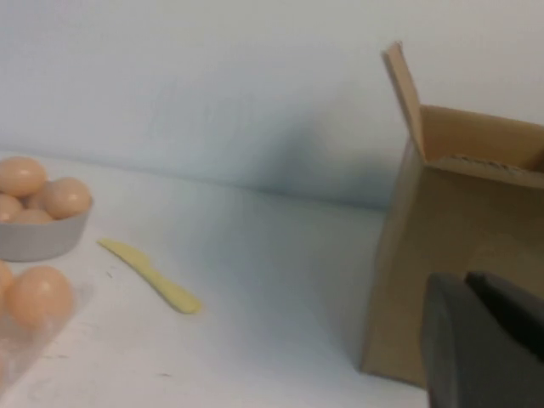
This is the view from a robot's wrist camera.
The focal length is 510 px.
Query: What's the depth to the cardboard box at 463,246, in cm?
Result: Close to 35.2cm.
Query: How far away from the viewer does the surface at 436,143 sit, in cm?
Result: Its depth is about 57.2cm.
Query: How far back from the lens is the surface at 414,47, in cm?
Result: Maybe 66.9cm.
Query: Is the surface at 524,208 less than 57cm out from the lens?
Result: yes
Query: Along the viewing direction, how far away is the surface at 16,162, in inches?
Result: 21.1in.
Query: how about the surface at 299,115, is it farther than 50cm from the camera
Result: yes
